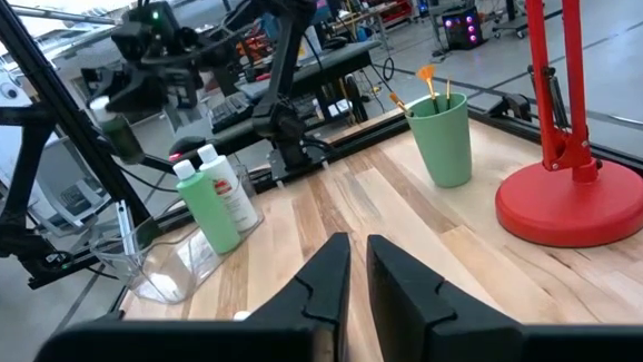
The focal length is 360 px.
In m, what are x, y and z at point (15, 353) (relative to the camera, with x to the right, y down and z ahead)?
(-1.908, 1.074, 2.234)

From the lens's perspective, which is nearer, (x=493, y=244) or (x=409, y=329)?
(x=409, y=329)

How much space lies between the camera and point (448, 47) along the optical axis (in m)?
4.778

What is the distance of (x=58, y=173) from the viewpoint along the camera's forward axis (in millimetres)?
2705

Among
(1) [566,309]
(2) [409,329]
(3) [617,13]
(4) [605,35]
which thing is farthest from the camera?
(3) [617,13]

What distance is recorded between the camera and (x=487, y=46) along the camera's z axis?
4382 millimetres

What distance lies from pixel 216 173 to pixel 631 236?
1.803ft

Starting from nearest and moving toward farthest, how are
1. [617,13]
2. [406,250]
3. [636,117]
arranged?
[406,250] < [636,117] < [617,13]

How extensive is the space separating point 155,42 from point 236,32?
0.171 metres

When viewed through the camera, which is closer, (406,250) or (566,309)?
(566,309)

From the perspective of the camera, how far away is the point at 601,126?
6.921 feet

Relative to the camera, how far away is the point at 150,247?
0.755 m

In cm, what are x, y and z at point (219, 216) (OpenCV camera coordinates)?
(-16.9, 5.9, 60.0)

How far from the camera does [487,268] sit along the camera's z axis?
382 millimetres

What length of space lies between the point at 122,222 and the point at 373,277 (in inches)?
30.49

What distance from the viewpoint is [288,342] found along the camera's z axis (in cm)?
3.4

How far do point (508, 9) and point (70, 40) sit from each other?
5.309 m

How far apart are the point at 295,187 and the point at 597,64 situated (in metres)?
3.234

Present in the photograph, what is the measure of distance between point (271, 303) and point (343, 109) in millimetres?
3272

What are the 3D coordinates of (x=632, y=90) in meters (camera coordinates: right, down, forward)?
(2.021, -0.586, 2.304)

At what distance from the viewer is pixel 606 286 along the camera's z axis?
1.031ft

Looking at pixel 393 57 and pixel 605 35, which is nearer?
pixel 605 35

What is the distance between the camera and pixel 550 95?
13.80 inches
